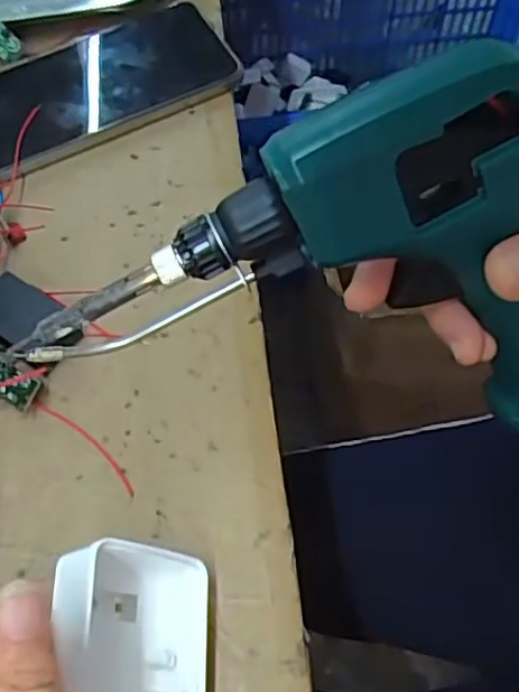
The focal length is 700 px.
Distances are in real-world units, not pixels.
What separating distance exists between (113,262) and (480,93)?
0.207m

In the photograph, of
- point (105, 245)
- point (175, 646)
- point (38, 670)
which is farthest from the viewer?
point (105, 245)

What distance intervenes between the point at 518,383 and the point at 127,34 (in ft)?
1.014

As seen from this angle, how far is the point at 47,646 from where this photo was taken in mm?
190

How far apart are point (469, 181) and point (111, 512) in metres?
0.191

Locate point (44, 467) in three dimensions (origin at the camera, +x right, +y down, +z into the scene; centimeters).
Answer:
(-9.6, 5.4, 30.4)

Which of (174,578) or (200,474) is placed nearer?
(174,578)

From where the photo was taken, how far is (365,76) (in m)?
1.430

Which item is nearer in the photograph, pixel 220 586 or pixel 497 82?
pixel 497 82

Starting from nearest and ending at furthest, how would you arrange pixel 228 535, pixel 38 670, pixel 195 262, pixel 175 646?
pixel 38 670
pixel 195 262
pixel 175 646
pixel 228 535

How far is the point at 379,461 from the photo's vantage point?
0.501m

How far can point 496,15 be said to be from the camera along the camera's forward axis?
133.2 cm

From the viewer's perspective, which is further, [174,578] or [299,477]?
[299,477]

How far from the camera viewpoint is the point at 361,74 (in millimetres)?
1422

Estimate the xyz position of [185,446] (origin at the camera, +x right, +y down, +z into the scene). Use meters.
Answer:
(-0.033, 0.044, 0.309)

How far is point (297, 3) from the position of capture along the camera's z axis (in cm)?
134.1

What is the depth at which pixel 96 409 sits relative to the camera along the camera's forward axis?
31.6 centimetres

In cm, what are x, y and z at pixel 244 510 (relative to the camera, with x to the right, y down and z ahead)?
(-0.7, 6.8, 29.4)

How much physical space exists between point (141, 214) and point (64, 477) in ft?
0.483

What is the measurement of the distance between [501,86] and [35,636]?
0.662 ft

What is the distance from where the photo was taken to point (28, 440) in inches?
12.20

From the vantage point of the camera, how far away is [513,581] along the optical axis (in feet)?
1.480

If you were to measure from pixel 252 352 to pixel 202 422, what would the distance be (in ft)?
0.137
